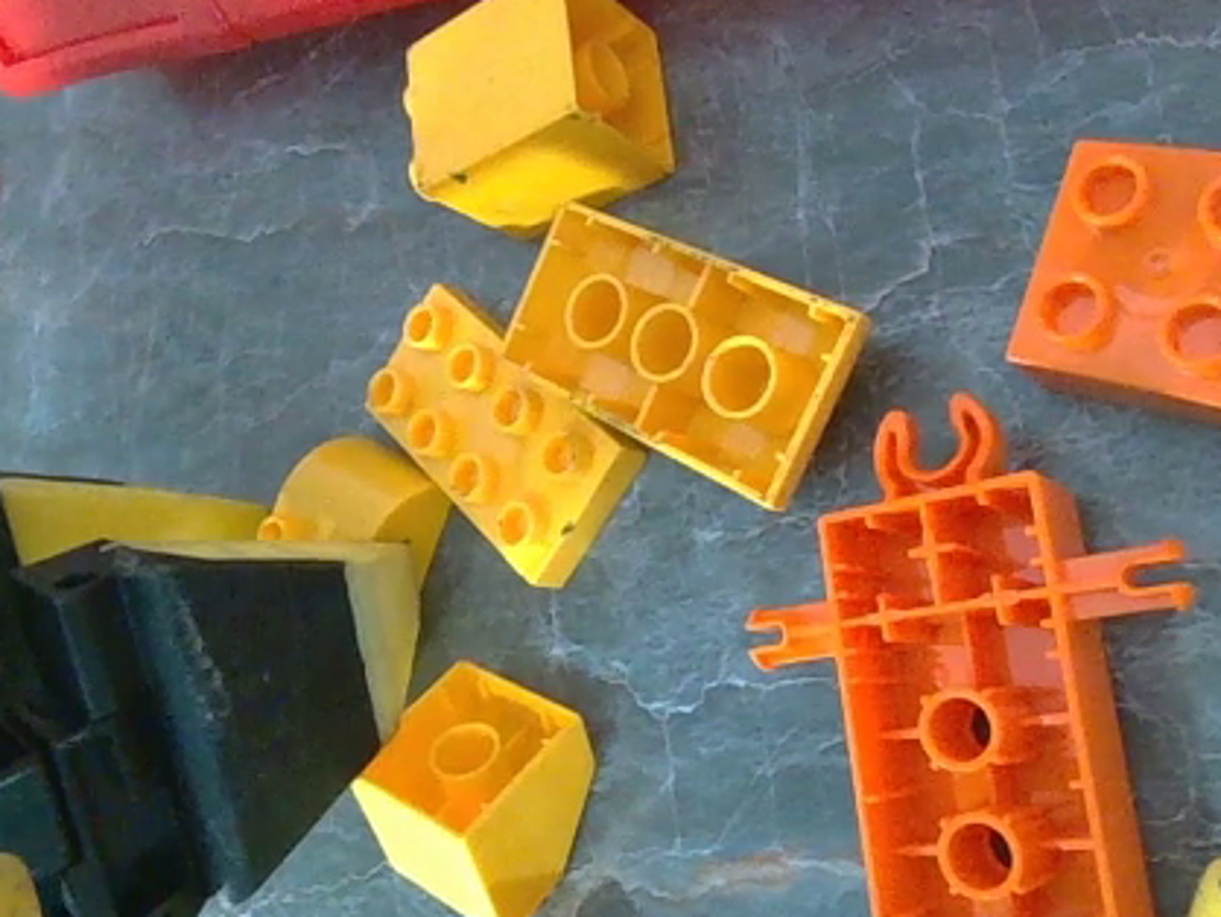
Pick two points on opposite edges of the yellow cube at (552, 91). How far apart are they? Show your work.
Actual span ~ 5.1 cm
Edge pixels: (415, 151), (657, 47)
Span in the image = sqrt((657 - 415)**2 + (151 - 47)**2) = 263 px
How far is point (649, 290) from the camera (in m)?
0.196
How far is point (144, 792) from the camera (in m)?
0.178
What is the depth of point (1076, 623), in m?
0.147
